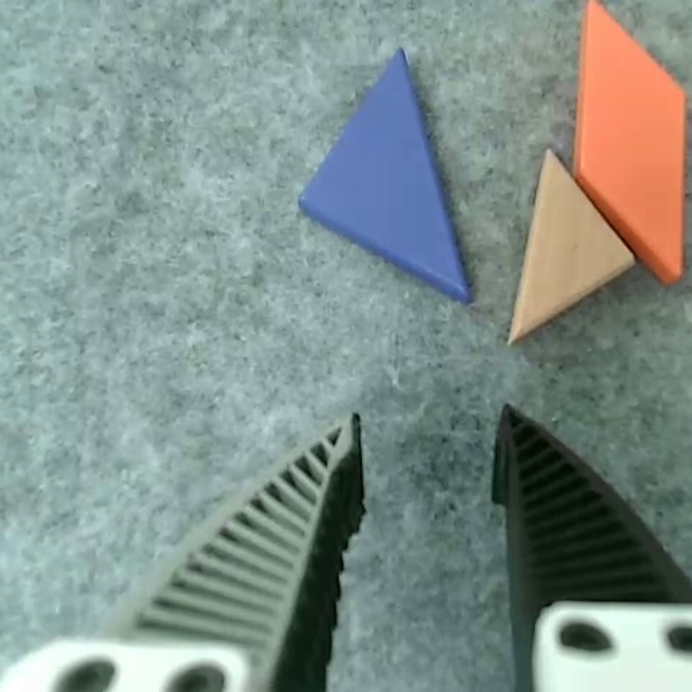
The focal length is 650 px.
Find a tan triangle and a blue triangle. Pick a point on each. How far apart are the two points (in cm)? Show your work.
Tan triangle: pixel (565, 253), depth: about 15.6 cm
Blue triangle: pixel (387, 180), depth: about 16.1 cm
Offset in the image plane: about 4.7 cm
Depth offset = 16.1 - 15.6 = 0.5 cm
Distance = sqrt(offset in the image plane^2 + depth offset^2) = sqrt(4.7^2 + 0.5^2) = 4.7 cm
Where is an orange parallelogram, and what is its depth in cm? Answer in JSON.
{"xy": [633, 136], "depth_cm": 16.3}
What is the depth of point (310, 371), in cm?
15.9
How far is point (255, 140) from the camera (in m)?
0.17
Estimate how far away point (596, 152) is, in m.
0.16
